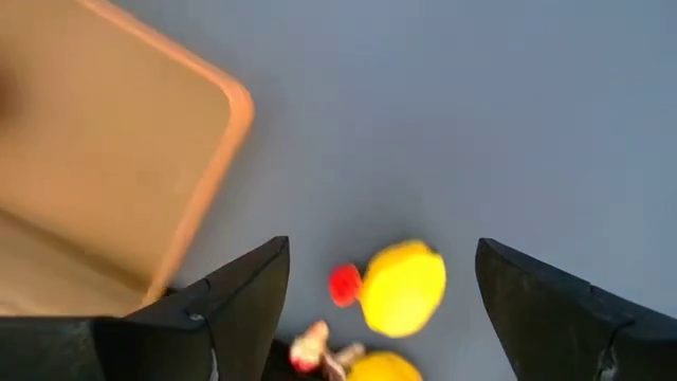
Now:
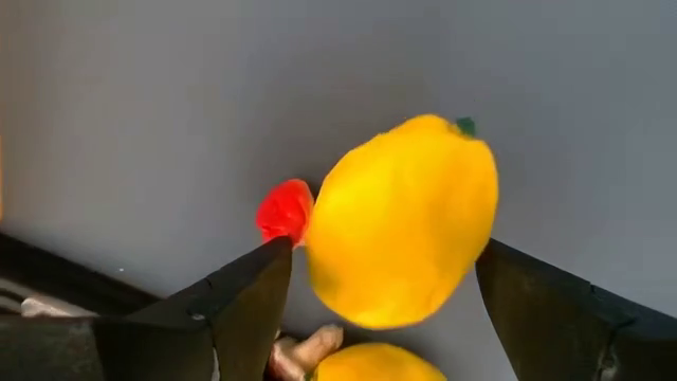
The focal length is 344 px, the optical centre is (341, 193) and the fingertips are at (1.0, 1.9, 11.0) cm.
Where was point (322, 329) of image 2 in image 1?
[352, 343]
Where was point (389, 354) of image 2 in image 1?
[392, 359]
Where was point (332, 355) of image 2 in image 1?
[361, 356]
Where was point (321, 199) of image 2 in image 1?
[368, 281]
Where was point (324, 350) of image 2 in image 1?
[357, 354]
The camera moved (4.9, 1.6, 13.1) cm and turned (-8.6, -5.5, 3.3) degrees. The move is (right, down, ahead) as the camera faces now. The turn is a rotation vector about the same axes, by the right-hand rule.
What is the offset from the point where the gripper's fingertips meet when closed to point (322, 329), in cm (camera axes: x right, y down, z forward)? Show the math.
In image 1: (352, 343)
Lens distortion: small
Corrected for the turn = (352, 343) rotated by (8.6, 5.5, -3.3) degrees = (391, 284)
Parallax in x = 391 - 322 = 69 px
Pixels from centre = 391 - 341 = 50 px
Depth = (focal length * move right - pixels from centre * move ahead) / parallax = (344 * 4.9 - 50 * 13.1) / 69 = (1685.6 - 655) / 69 = 1030.6 / 69 = 14.9 cm
Right of the camera = (x - centre x) * depth / focal length = (322 - 341) * 14.9 / 344 = -0.8 cm
Down from the camera = (y - centre y) * depth / focal length = (329 - 193) * 14.9 / 344 = 5.9 cm
From the fingertips = (right, down, depth) - fingertips = (-0.8, 5.9, 14.9) - (1.0, 1.9, 11.0) = (-1.8, 4.0, 3.9) cm
If I closed now, would that point be between the fingertips? no
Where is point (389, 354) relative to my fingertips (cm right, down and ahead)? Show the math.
In image 1: (392, 359)
Lens distortion: small
Corrected for the turn = (392, 359) rotated by (8.6, 5.5, -3.3) degrees = (430, 298)
Parallax in y = 298 - 354 = -56 px
Pixels from centre = 298 - 193 = 105 px
Depth = (focal length * move down - pixels from centre * move ahead) / parallax = (344 * 1.6 - 105 * 13.1) / (-56) = (550.4 - 1375.5) / (-56) = -825.1 / (-56) = 14.7 cm
Right of the camera = (x - centre x) * depth / focal length = (389 - 341) * 14.7 / 344 = 2.1 cm
Down from the camera = (y - centre y) * depth / focal length = (354 - 193) * 14.7 / 344 = 6.9 cm
From the fingertips = (right, down, depth) - fingertips = (2.1, 6.9, 14.7) - (1.0, 1.9, 11.0) = (1.1, 5.0, 3.7) cm
If I closed now, would that point be between the fingertips? no
